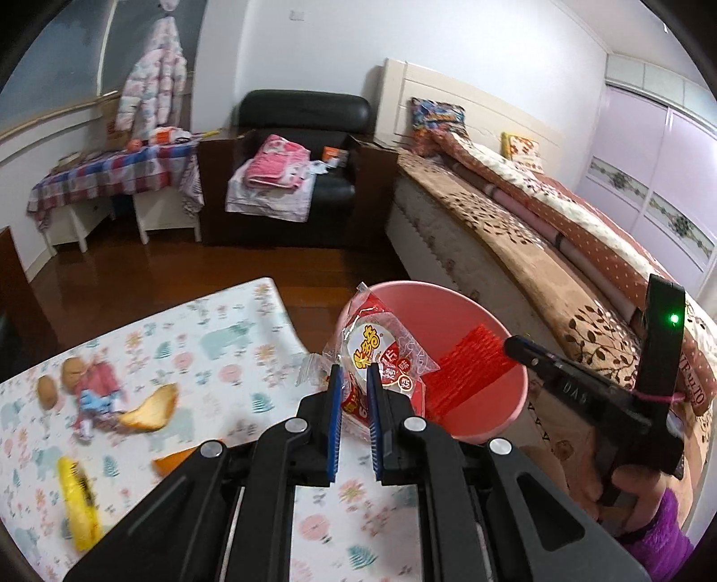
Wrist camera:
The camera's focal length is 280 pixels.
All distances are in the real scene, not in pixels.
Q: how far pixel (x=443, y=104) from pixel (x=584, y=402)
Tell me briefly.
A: Approximately 1881 mm.
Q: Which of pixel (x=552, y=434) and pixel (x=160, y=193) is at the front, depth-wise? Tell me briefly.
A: pixel (x=552, y=434)
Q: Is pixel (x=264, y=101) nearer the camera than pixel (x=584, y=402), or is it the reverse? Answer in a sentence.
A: Pixel (x=584, y=402) sits closer.
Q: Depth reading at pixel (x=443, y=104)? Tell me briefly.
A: Approximately 1361 mm.
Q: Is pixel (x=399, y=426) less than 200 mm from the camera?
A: Yes.
